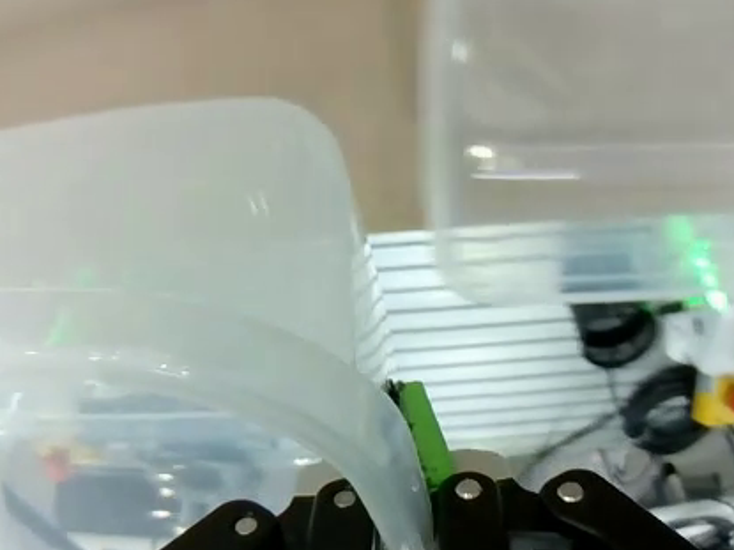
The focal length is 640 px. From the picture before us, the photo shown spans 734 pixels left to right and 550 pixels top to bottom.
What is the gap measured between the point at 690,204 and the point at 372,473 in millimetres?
413

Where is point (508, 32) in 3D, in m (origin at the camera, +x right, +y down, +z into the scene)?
(0.084, -0.145, 0.361)

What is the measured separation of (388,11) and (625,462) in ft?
2.572

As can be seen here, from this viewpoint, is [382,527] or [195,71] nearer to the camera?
[382,527]

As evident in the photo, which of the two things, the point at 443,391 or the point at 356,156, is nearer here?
the point at 356,156

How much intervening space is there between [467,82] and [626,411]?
0.582 metres

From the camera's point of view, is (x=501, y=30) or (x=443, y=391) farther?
(x=443, y=391)

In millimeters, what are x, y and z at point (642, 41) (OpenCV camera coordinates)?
(171, -146, 359)

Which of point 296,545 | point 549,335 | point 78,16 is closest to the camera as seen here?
point 296,545

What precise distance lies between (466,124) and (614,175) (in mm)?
114

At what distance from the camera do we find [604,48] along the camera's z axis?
1.193ft

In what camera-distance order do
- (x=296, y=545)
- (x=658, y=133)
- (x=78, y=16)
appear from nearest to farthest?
(x=296, y=545) < (x=78, y=16) < (x=658, y=133)

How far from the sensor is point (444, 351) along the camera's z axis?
0.734 m

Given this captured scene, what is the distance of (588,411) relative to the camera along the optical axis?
2.648ft

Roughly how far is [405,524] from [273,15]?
0.322 m

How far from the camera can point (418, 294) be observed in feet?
2.237

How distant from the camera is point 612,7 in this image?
0.347m

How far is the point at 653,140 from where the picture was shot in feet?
1.322

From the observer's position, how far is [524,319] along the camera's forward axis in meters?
0.705

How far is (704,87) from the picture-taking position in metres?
0.376

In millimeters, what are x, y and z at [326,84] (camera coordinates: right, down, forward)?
(-25, -117, 384)

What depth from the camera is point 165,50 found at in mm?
368

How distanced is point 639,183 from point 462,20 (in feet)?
0.573
